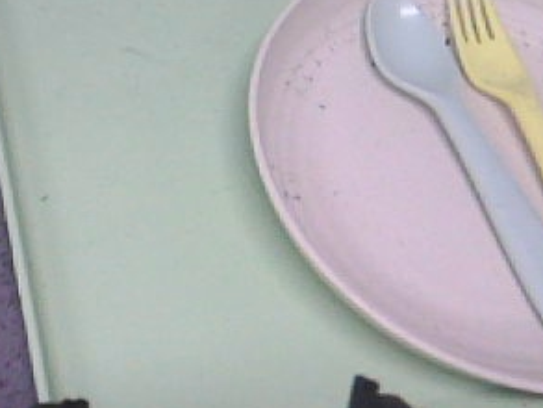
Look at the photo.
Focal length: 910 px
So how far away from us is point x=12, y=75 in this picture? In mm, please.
approximately 338 millimeters

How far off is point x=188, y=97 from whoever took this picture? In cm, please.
approximately 35.2 centimeters

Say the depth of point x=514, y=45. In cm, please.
approximately 40.3 centimeters

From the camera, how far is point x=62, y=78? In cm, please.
approximately 34.3 centimeters

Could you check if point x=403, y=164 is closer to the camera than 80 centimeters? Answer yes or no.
yes

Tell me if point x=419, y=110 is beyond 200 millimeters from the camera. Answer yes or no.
yes

